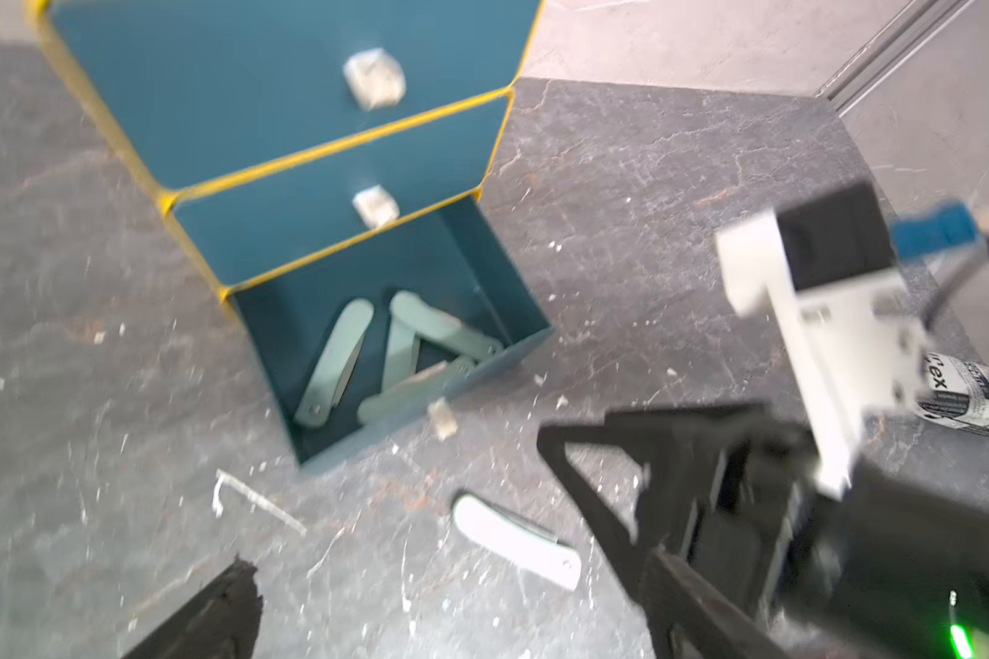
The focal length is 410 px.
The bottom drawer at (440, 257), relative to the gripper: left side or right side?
Left
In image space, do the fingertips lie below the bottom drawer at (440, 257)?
Yes
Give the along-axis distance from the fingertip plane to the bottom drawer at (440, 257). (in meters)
Roughly 0.290 m
